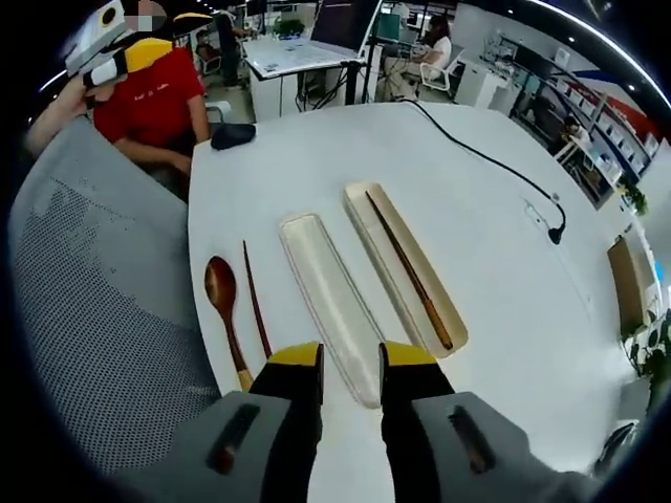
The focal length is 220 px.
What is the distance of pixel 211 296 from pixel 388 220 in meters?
0.237

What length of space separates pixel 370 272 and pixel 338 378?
124mm

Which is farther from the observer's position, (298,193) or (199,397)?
(298,193)

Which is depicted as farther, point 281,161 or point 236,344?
point 281,161

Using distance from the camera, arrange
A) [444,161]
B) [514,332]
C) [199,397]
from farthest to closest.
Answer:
1. [444,161]
2. [514,332]
3. [199,397]

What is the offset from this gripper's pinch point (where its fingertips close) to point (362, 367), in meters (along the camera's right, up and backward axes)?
(0.004, -0.066, -0.070)

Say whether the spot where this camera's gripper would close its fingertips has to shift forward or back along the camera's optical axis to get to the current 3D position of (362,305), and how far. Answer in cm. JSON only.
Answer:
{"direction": "forward", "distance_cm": 10.4}

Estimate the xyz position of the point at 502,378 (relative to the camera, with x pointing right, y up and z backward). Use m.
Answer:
(0.193, -0.165, -0.186)

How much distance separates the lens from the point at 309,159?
0.357m

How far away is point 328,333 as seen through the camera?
214 mm

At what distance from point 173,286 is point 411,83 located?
2.502m

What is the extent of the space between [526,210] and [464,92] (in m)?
3.542

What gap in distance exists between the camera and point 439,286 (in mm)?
227

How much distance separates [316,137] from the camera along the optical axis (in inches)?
15.68

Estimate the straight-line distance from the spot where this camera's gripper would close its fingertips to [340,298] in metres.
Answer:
0.110

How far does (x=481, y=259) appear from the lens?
27.6 cm

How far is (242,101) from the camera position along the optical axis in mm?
2247

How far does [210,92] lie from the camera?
2.618 metres

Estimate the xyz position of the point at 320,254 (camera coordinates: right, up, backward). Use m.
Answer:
(-0.031, -0.010, -0.263)

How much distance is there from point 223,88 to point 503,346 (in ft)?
14.470

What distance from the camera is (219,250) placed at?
25.4 cm

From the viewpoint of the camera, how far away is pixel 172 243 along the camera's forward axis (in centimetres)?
23.9

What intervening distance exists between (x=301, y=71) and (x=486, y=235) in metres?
0.515

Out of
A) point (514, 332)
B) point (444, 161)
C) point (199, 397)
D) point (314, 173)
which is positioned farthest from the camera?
point (444, 161)

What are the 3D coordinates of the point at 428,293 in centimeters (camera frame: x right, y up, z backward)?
(9.2, -5.5, -23.5)

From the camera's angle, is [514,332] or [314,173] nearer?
[514,332]

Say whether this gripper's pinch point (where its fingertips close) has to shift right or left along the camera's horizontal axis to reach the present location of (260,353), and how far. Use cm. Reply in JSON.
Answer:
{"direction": "left", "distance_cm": 9.9}
